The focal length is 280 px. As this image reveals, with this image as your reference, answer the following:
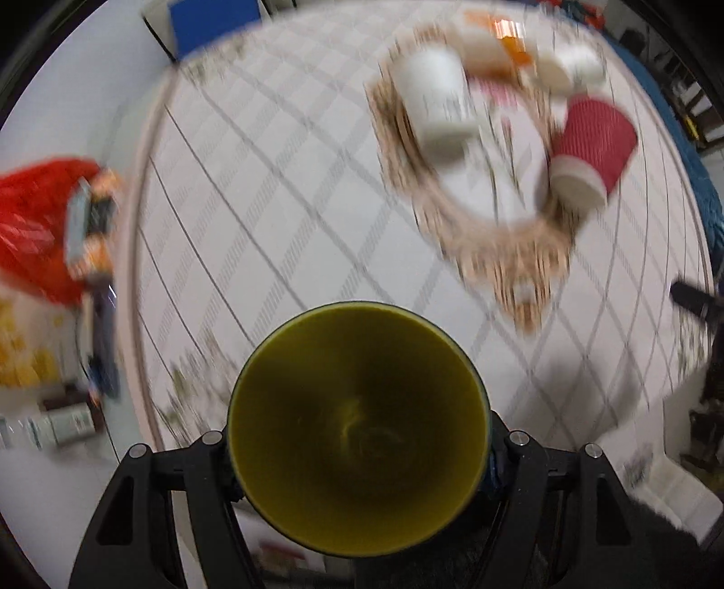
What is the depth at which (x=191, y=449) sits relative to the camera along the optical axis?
0.215ft

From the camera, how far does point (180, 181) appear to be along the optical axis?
0.822 ft

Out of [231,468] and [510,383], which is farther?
[510,383]

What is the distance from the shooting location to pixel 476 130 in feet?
0.594

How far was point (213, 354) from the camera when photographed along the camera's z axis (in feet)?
0.783

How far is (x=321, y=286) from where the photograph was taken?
0.749ft

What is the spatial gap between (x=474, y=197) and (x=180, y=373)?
33.6cm

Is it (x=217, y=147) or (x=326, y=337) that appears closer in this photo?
(x=326, y=337)

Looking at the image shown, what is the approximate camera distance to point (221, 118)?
248mm

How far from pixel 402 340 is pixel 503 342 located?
16.0 cm

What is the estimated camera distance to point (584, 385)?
19.8 cm

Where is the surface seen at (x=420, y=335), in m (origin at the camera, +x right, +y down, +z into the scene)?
(0.017, 0.008, 0.084)

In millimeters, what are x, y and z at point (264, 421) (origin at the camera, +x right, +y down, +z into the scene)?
(-33, 38, 83)

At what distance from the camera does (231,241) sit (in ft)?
0.785

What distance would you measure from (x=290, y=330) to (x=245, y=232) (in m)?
0.194

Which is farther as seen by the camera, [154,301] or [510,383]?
[154,301]

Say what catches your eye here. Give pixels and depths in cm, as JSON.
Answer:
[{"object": "table", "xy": [272, 227], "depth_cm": 23.5}]

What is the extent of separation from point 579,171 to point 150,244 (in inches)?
17.29
